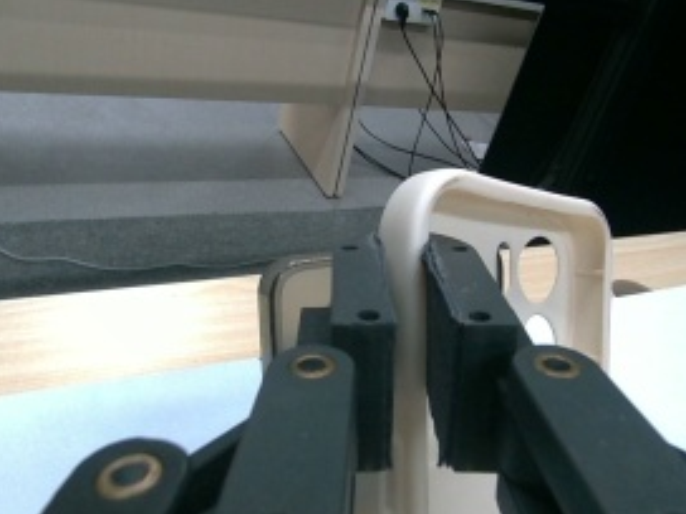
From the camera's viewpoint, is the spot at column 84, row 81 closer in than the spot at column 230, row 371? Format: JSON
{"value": false}

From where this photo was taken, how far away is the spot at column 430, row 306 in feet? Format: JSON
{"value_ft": 0.3}

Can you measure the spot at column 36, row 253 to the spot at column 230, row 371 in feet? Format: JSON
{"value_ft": 4.1}

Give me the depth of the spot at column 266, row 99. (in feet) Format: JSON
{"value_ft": 5.0}

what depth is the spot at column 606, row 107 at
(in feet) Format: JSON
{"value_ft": 4.3}

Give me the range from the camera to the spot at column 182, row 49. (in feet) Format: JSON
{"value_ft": 4.5}

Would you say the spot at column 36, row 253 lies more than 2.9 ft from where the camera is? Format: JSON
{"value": true}

